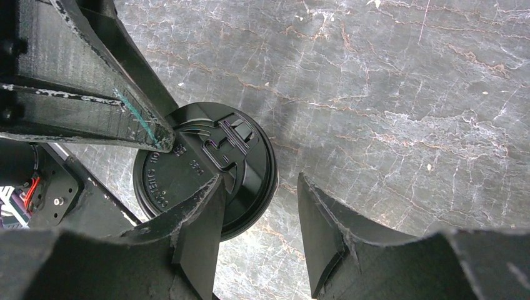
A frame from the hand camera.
Before grasping the black plastic lid near 187,169, does the gripper need to go left? Return a boolean.
True
how far forward along the gripper's pointing direction is the black plastic lid near 187,169 relative to the finger tips
1.1 centimetres.
